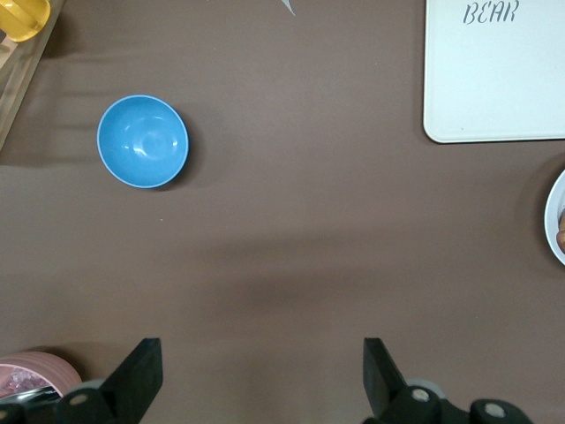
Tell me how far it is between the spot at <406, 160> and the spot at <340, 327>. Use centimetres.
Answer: Approximately 30.6 cm
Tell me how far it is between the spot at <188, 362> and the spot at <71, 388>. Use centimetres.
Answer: Approximately 18.4 cm
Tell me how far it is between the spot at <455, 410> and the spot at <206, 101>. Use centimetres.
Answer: Approximately 53.1 cm
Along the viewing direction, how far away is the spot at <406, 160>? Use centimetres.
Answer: Approximately 55.5 cm
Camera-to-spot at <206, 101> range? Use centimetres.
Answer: Approximately 54.2 cm
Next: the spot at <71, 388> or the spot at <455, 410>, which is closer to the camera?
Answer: The spot at <455, 410>
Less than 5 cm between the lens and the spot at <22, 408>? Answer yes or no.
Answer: No
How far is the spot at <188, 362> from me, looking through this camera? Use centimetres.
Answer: Approximately 61.1 cm
